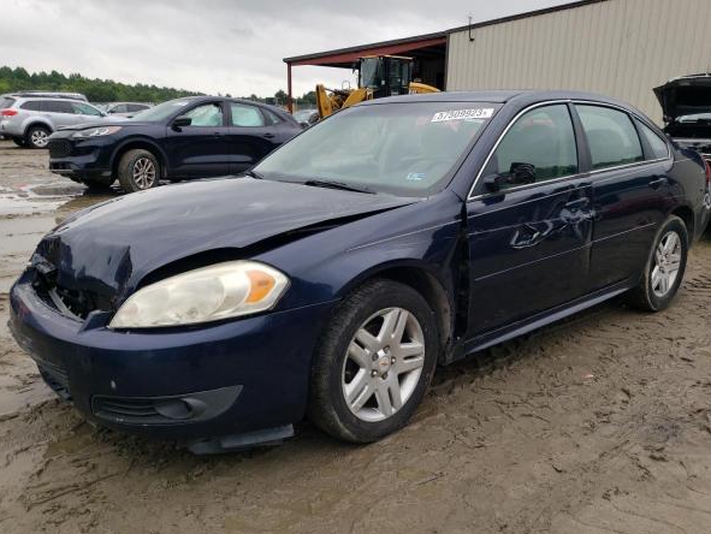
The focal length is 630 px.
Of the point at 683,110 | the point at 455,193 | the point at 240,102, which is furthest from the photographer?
the point at 240,102

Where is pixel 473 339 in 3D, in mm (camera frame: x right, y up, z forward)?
(580, -358, 3071)

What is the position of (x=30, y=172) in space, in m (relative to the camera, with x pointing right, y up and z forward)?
(-6.80, 1.98, 13.15)

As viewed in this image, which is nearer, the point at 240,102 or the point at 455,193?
the point at 455,193

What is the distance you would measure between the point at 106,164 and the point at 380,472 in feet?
26.1

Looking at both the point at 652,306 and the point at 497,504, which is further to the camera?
the point at 652,306

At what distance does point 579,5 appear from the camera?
15.4 metres

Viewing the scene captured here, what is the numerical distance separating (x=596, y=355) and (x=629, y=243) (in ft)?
2.64

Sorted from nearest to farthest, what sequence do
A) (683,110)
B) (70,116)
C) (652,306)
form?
1. (652,306)
2. (683,110)
3. (70,116)

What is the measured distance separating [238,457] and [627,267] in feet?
9.20

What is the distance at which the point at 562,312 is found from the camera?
359 centimetres

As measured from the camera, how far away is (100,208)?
10.4 feet

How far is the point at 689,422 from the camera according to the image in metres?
2.90

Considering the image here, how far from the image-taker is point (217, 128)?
383 inches

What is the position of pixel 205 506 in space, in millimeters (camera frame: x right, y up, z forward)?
(-547, -874, 2276)

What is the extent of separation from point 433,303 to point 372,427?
0.64 metres

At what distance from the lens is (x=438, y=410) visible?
2997 mm

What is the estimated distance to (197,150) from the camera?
31.7ft

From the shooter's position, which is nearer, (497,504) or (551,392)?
(497,504)

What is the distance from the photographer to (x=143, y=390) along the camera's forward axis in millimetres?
2177

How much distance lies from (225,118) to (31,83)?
8004 centimetres

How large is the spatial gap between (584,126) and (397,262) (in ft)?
6.15

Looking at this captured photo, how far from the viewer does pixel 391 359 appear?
8.79 ft
